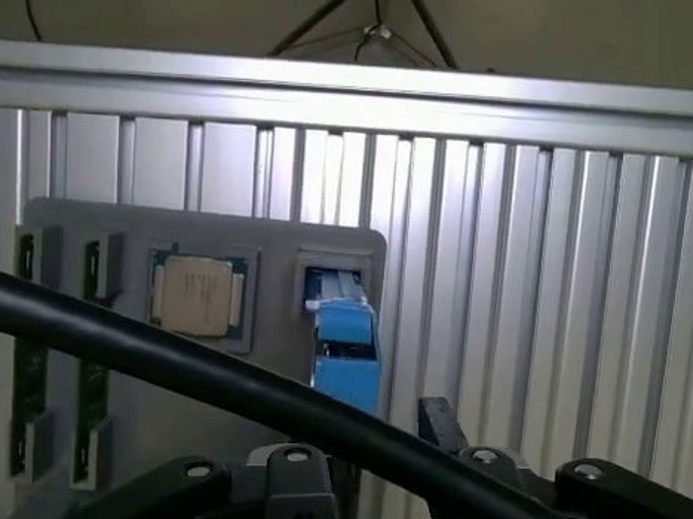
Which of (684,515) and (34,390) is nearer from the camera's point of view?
(684,515)

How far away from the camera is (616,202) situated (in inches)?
13.33

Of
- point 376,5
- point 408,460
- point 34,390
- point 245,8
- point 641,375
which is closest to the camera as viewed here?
point 408,460

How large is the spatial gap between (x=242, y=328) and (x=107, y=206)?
103 mm

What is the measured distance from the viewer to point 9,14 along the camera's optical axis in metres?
1.139

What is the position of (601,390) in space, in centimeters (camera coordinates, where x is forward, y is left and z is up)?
(34.7, -15.1, -7.8)

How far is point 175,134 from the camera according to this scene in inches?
12.97

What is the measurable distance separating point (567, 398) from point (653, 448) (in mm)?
62

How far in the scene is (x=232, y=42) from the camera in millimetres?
1149

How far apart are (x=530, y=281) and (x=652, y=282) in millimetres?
71

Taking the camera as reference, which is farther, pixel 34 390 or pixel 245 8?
pixel 245 8

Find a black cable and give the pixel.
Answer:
(83, 331)

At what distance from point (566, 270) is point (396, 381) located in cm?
11.8

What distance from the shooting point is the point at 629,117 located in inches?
13.20

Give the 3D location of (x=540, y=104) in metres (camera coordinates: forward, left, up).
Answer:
(0.333, -0.110, 0.088)

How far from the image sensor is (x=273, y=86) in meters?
0.330

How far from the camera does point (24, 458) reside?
319 mm

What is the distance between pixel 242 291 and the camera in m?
0.320

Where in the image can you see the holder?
[202, 230]
